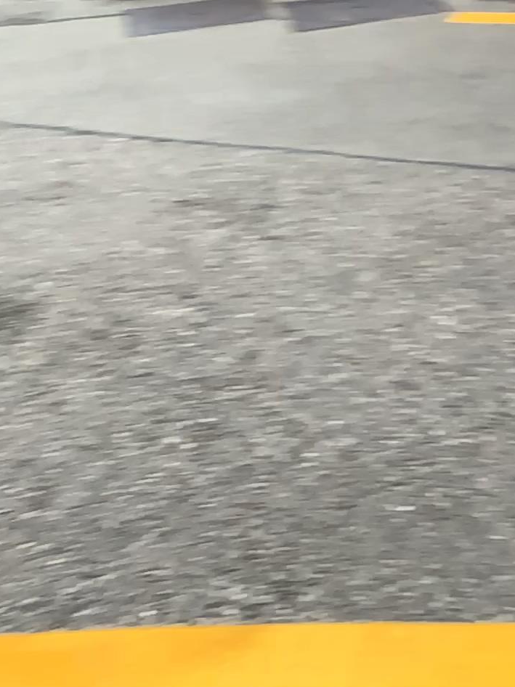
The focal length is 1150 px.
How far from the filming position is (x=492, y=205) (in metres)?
3.27

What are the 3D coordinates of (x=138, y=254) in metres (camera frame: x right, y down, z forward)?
(-0.34, -0.25, 3.30)

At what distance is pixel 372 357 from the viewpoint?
2.61m

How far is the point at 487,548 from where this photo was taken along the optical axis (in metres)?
1.98

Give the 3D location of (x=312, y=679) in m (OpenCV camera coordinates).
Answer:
(0.09, 0.52, 1.77)

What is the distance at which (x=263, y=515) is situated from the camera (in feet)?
7.07

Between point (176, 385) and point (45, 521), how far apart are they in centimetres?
50

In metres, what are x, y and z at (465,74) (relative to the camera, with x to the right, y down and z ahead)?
(0.79, -1.03, 4.40)

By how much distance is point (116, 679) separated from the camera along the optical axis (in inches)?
72.1

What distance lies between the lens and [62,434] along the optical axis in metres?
2.50

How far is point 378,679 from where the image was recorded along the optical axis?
1.75 meters

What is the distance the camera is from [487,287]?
2.83 metres

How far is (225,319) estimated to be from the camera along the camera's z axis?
2864 millimetres
